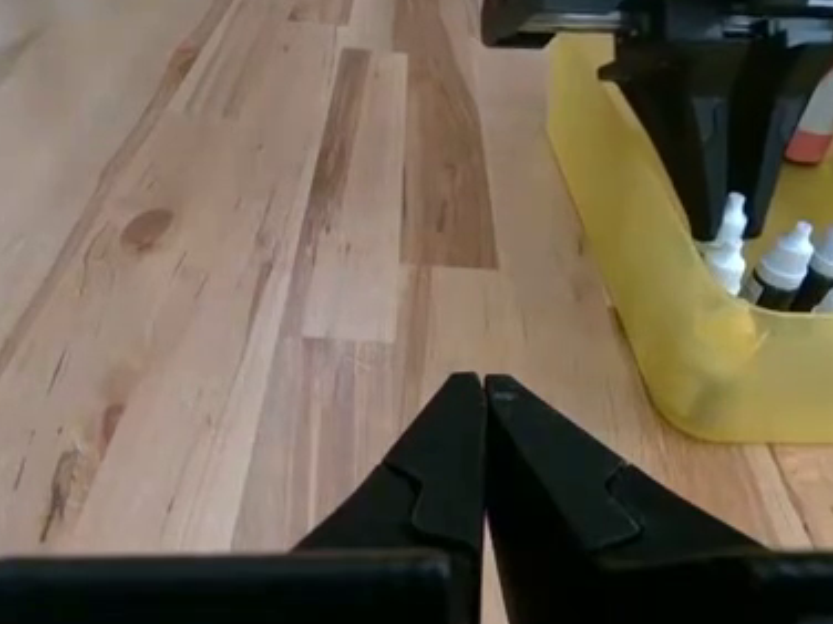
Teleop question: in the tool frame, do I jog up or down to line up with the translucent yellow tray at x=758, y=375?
down
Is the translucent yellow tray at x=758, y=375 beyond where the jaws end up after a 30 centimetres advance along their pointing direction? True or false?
false
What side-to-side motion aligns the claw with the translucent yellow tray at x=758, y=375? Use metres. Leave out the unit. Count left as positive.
-0.099
